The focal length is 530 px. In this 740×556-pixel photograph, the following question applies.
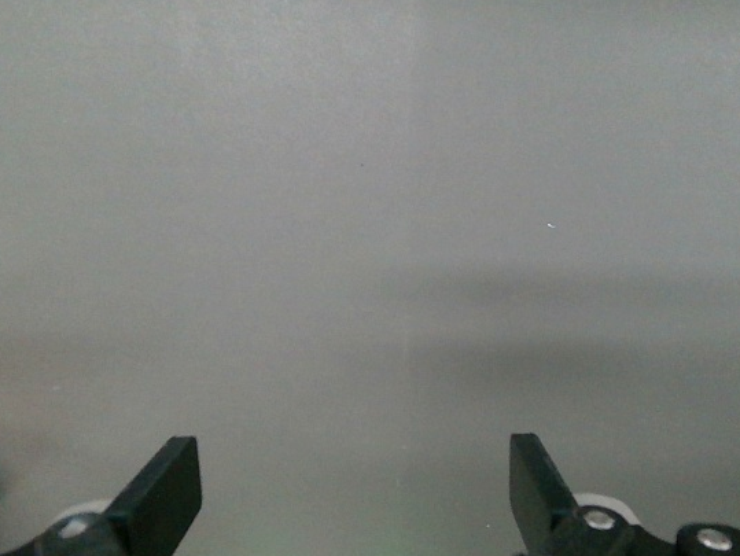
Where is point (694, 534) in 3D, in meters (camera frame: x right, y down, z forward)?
(0.060, 0.048, 0.097)

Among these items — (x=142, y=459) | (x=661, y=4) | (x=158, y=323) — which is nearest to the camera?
(x=661, y=4)

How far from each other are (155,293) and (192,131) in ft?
0.559

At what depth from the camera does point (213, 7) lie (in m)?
0.481

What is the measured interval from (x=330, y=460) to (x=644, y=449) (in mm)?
346

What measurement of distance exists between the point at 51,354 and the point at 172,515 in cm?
53.3

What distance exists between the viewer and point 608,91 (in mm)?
480

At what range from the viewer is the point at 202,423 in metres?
0.593

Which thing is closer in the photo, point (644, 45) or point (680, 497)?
point (644, 45)

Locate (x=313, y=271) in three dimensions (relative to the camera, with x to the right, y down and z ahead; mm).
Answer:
(-56, -7, 540)

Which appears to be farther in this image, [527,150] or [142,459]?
[142,459]

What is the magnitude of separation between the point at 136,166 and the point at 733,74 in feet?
1.870

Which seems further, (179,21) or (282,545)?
(282,545)

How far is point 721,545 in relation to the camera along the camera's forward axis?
92 mm

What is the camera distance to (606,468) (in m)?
0.580

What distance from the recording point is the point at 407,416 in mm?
577

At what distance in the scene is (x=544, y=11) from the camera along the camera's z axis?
46.6 centimetres

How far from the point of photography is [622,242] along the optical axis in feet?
1.689

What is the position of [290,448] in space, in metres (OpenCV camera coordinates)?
(-0.088, 0.188, 0.595)

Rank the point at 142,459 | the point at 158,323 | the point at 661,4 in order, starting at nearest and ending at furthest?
1. the point at 661,4
2. the point at 158,323
3. the point at 142,459

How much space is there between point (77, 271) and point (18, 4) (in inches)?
9.92

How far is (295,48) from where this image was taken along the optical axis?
48.6 cm

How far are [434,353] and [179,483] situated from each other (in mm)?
432
